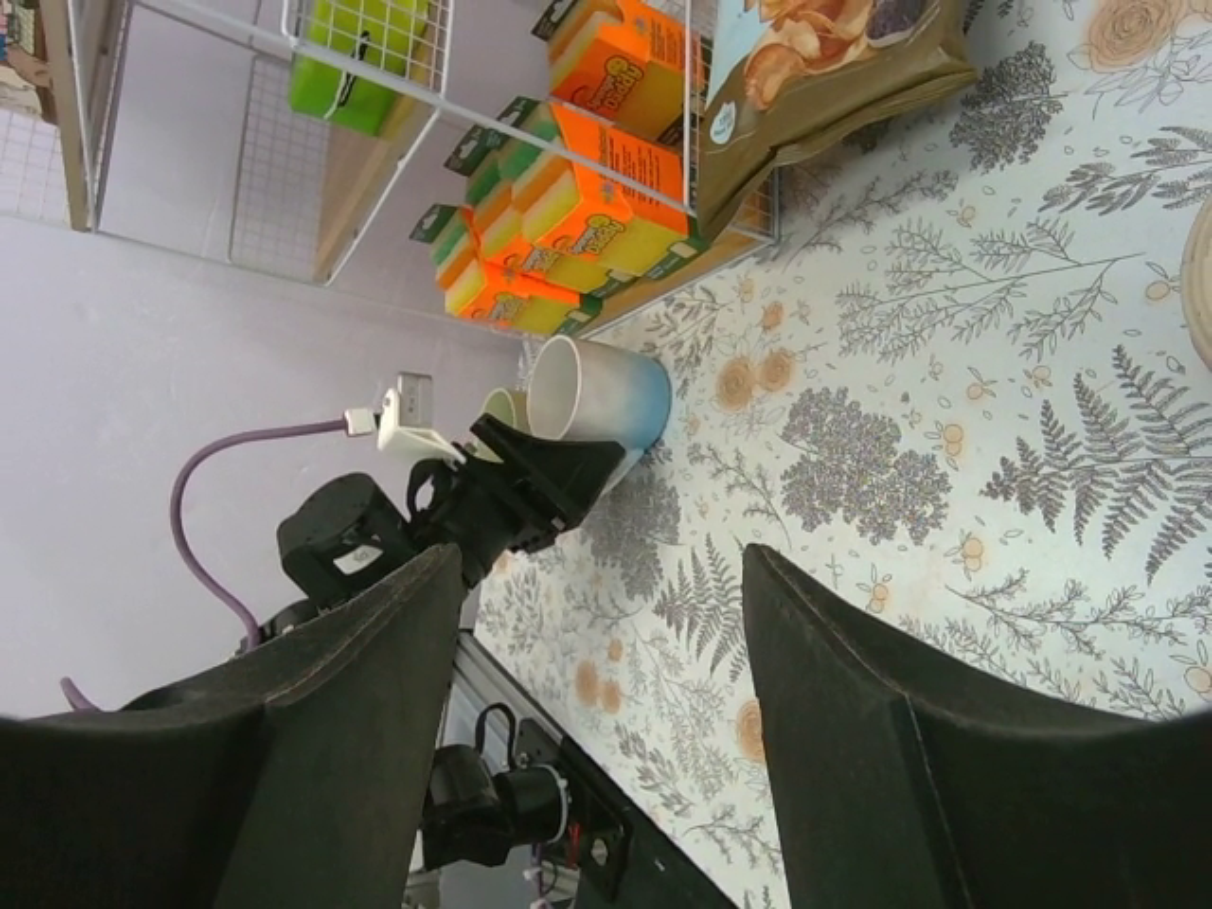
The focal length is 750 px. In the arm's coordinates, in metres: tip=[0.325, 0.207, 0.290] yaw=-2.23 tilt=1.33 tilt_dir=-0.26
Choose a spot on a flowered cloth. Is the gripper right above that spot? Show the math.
Flowered cloth: at (909, 436)
Where the gripper would land: (1194, 599)
Error right in the image ~ -0.118 m
Error up in the image ~ 0.094 m
Image right, in the arm's axes = (cos(yaw), sin(yaw)) = (cos(-2.23), sin(-2.23)) = (-0.612, -0.790)
Image up, in the arm's axes = (-sin(yaw), cos(yaw)) = (0.790, -0.612)
Move = error right * image right + error up * image up = -0.118 * (-0.612, -0.790) + 0.094 * (0.790, -0.612) = (0.146, 0.036) m
Target = tip + move = (0.325, 0.207) + (0.146, 0.036) = (0.471, 0.243) m
Length of the move = sqrt(0.146**2 + 0.036**2) = 0.150 m
Lined up (within 0.02 m)? 0.150 >= 0.02, so no
